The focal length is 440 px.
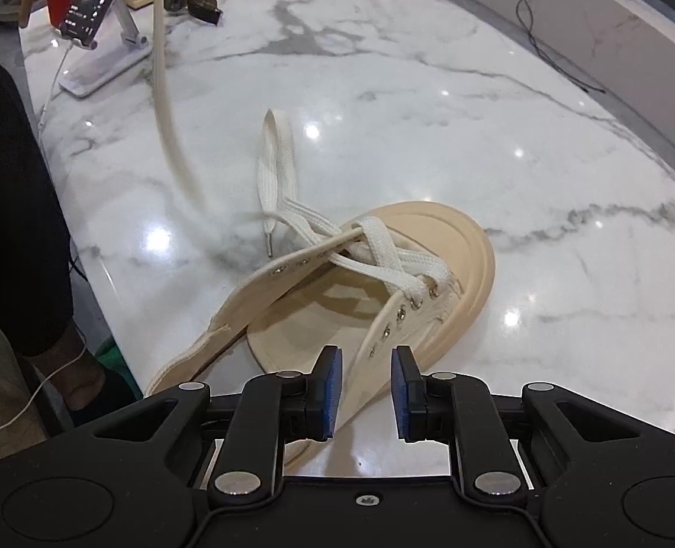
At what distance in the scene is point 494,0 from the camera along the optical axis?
134.5 cm

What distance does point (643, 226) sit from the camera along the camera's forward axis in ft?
1.192

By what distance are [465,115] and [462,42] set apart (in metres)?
0.158

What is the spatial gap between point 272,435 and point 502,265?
288 millimetres

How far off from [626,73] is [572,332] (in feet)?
4.295

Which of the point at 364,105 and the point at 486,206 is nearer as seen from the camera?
the point at 486,206

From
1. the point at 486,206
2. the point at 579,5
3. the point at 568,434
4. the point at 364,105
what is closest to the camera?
the point at 568,434

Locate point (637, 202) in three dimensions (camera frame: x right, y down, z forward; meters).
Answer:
(0.311, -0.071, 0.380)

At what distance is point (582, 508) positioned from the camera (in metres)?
0.045

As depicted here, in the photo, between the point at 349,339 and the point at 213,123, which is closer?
the point at 349,339

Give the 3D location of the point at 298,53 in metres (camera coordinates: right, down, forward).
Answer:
(-0.046, -0.242, 0.446)

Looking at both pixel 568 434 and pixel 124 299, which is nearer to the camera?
pixel 568 434

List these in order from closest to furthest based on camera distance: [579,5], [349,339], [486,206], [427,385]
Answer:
[427,385], [349,339], [486,206], [579,5]

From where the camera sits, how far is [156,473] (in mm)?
57

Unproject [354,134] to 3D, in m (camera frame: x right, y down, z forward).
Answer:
(0.014, -0.125, 0.384)

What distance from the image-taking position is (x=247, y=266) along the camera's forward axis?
0.308 meters

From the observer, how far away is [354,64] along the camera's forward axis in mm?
443

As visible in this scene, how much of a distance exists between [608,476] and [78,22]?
0.509m

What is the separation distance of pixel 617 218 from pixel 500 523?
41.2cm

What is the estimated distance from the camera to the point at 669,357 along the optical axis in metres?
0.292

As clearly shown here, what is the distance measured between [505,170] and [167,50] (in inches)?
15.49

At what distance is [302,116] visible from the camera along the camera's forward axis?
1.281ft

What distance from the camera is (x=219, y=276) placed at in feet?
0.992
